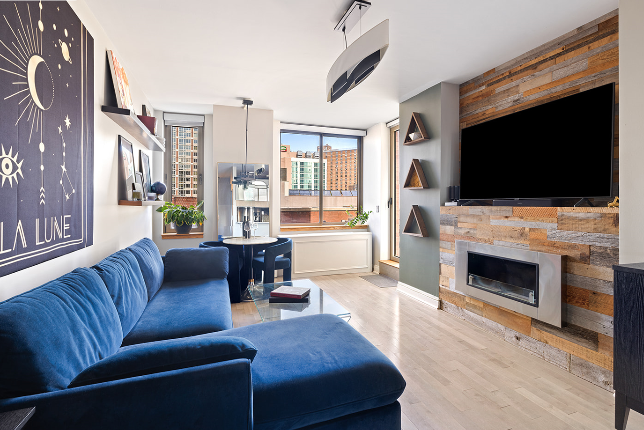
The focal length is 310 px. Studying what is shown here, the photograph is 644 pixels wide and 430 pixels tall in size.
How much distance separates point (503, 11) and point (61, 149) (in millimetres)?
2919

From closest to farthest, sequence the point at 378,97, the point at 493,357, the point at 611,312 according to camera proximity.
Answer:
the point at 611,312 < the point at 493,357 < the point at 378,97

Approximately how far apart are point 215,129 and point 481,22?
3.54 metres

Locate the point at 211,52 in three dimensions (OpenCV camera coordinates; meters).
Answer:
(-1.01, -1.50, 2.83)

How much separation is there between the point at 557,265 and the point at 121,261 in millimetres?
3078

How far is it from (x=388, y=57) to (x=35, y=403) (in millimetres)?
3125

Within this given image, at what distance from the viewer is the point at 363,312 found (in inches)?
137

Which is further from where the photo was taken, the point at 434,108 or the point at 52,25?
the point at 434,108

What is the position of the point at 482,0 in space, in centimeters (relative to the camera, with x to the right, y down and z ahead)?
(108, -144, 201)

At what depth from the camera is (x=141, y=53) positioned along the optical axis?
2.85m

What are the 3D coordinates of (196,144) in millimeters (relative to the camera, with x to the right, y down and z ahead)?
(-2015, -1151, 5035)

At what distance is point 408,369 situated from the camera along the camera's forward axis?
2.29 meters

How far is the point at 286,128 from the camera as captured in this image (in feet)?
17.8

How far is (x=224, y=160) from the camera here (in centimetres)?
461

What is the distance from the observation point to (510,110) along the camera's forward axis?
9.61ft

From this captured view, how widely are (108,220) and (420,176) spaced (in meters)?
3.10

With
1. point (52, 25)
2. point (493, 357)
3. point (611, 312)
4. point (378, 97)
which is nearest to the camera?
point (52, 25)

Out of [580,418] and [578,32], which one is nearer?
[580,418]

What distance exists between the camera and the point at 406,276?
13.7 ft

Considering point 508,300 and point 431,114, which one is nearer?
point 508,300

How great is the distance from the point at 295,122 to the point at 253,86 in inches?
67.8

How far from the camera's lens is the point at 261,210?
187 inches

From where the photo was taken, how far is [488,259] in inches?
115
